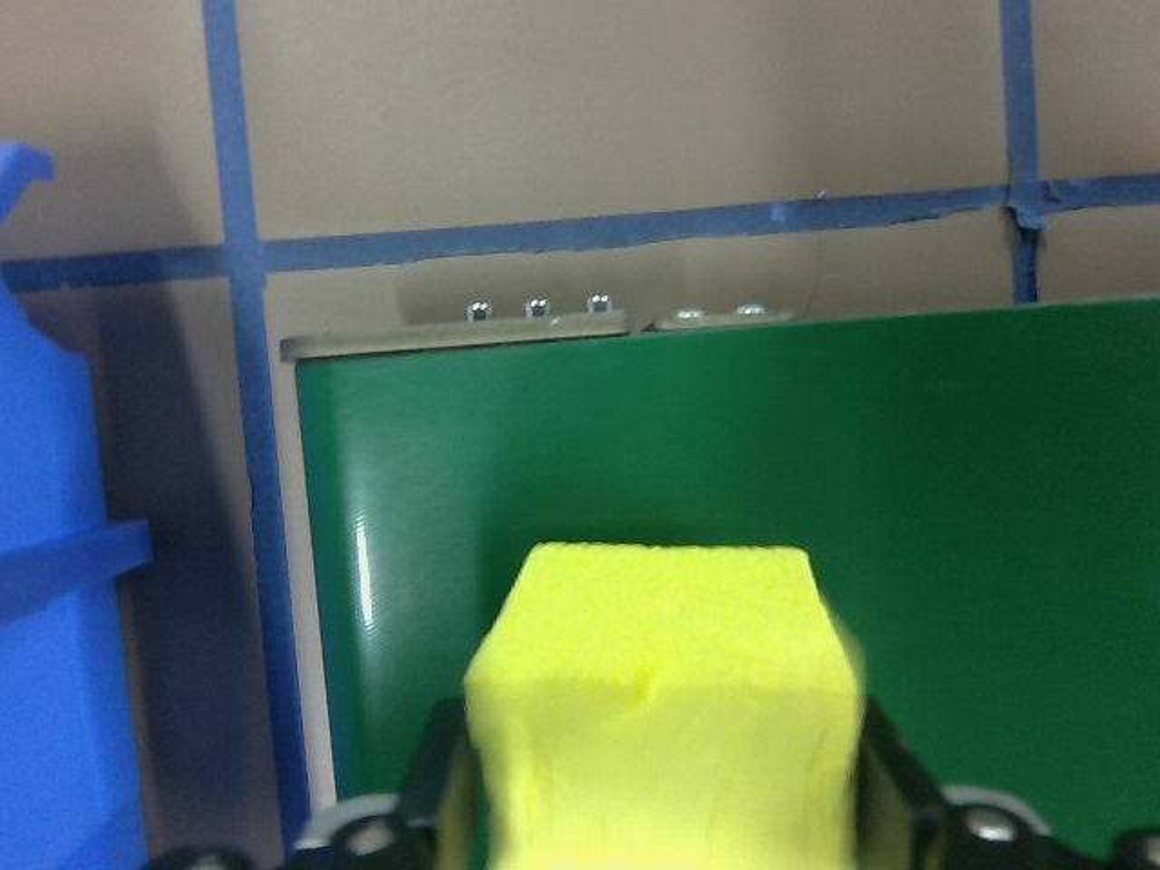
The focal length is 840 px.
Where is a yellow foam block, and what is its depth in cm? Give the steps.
Location: (666, 693)
Endpoints: (468, 706), (861, 706)
Size in pixels = 861 - 468 = 393 px
True size ≈ 6.4 cm
Distance = focal length × true size / size in pixels = 840 × 6.4 / 393 = 13.7 cm
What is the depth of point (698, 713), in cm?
13.5
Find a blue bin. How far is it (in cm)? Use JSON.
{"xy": [69, 783], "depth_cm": 22.0}
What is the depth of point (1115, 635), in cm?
19.8
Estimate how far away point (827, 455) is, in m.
0.20
